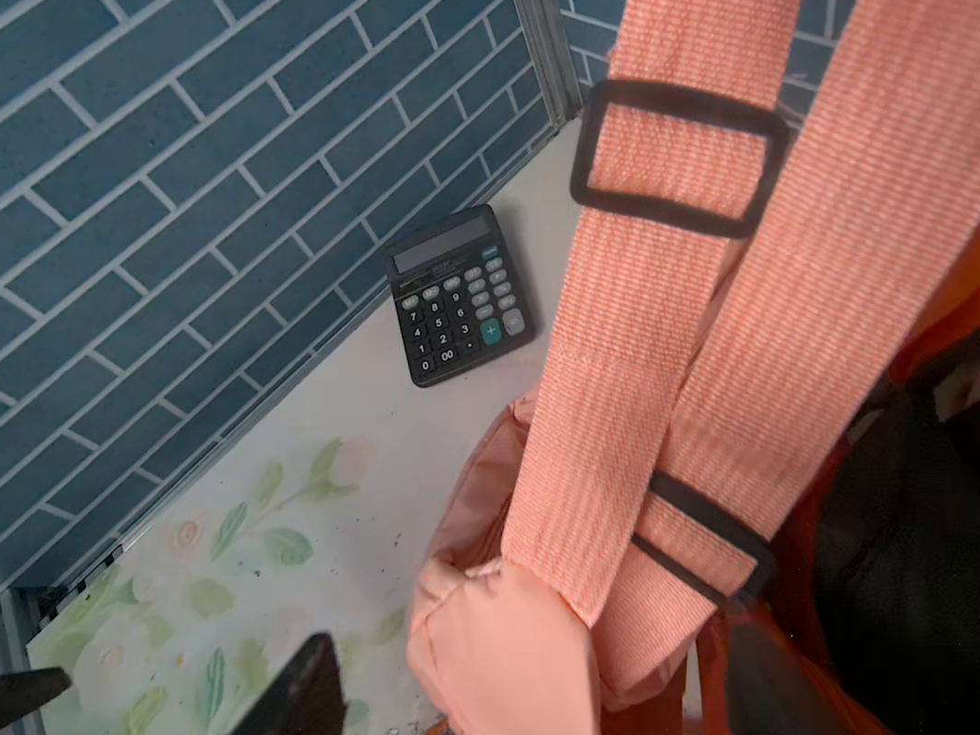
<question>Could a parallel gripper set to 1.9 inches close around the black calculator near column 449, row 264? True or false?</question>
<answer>false</answer>
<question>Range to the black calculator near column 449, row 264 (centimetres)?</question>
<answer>Maybe 58.2 centimetres.</answer>
